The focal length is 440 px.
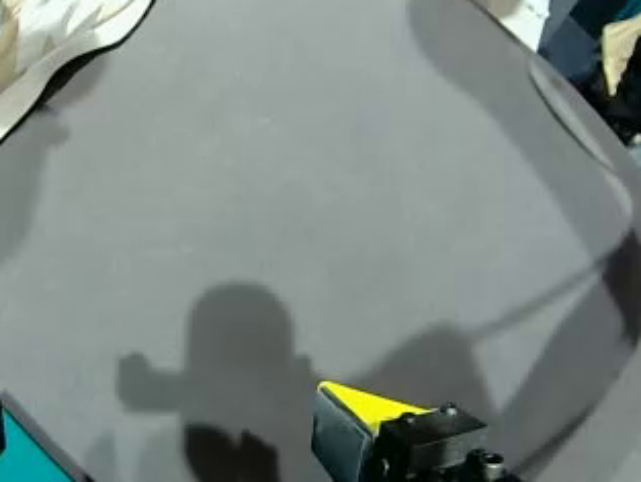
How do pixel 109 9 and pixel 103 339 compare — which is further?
pixel 109 9

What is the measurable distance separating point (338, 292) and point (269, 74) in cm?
18.7

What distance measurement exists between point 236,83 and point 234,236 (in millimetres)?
133

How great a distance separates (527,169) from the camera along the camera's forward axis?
0.391 meters

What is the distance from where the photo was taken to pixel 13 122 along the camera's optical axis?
0.275 m

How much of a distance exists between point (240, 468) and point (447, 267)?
21.3 cm

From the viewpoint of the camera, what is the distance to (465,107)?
1.281 feet

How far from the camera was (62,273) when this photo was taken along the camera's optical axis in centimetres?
26.3

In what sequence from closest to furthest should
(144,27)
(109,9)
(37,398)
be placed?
1. (37,398)
2. (109,9)
3. (144,27)

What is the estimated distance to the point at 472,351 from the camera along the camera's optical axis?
326 mm

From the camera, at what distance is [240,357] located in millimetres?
281

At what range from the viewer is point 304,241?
31.4 cm

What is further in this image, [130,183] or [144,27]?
[144,27]

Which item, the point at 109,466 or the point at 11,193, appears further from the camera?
the point at 11,193

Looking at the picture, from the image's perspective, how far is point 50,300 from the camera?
256 millimetres

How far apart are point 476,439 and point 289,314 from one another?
0.222 meters

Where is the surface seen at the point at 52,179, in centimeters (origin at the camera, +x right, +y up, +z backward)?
(-19.9, 4.8, -27.8)

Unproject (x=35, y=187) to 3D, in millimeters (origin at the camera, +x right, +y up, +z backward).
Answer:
(-211, 41, -273)

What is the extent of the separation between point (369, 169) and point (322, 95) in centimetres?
7.4

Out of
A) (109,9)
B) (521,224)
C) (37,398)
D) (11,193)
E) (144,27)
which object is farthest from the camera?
(521,224)

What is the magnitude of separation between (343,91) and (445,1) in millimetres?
211

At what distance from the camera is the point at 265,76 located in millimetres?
346

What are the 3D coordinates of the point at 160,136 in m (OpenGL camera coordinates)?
(-0.120, 0.081, -0.309)
